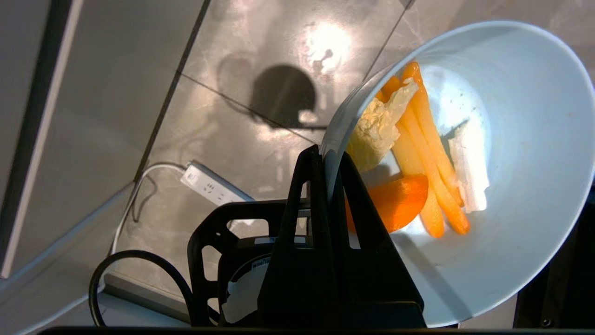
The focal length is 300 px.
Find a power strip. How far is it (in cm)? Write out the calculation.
Location: (201, 179)
Endpoints: (209, 200), (223, 178)
Apparent size = sqrt((223 - 209)^2 + (200 - 178)^2) = 26 px
Actual size: about 6.3 cm
Depth = focal length * actual size / apparent size = 300 * 6.3 / 26 = 72.7 cm
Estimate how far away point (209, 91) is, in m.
0.691
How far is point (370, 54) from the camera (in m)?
0.669
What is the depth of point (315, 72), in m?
0.679
